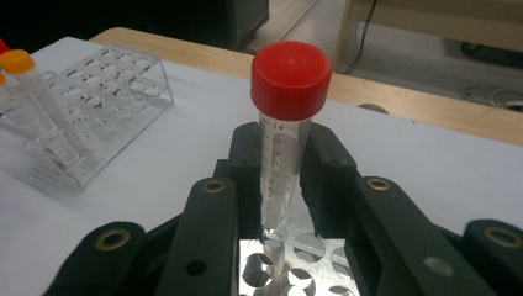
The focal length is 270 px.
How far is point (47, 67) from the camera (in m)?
0.426
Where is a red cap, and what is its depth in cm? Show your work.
Pixel: (291, 64)
Endpoints: (289, 120), (293, 41)
Span in pixels = sqrt((293 - 289)^2 + (120 - 41)^2) = 79 px
Real span: about 1.9 cm
Depth = focal length * real span / span in pixels = 270 * 1.9 / 79 = 6.5 cm
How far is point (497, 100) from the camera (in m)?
1.455
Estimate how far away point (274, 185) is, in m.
0.098
